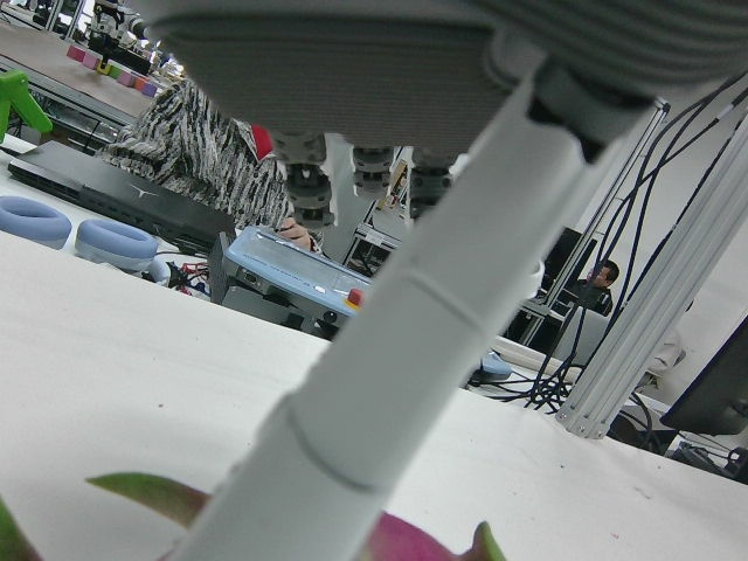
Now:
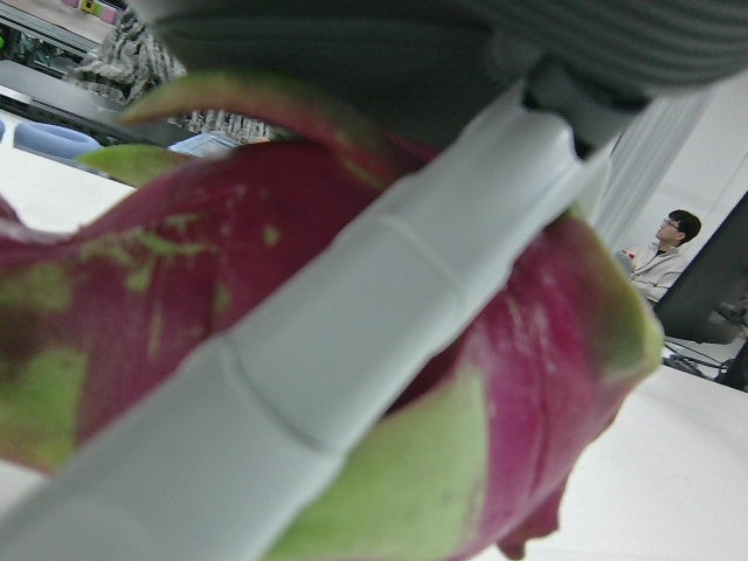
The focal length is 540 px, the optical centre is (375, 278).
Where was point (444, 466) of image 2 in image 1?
out of view
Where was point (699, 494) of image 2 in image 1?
out of view
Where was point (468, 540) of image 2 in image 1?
out of view
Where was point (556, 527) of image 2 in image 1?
out of view
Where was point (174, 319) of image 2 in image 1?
out of view
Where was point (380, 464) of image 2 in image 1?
out of view
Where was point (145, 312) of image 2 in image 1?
out of view
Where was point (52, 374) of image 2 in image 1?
out of view
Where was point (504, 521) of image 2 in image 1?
out of view
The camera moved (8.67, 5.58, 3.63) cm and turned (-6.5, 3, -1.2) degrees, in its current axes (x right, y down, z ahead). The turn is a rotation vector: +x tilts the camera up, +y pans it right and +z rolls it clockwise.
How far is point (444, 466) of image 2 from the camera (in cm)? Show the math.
In image 1: out of view, so can't triangulate
Depth by eye ≈ 7.9 cm
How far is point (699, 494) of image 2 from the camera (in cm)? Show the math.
In image 1: out of view, so can't triangulate
Depth by eye ≈ 44.7 cm
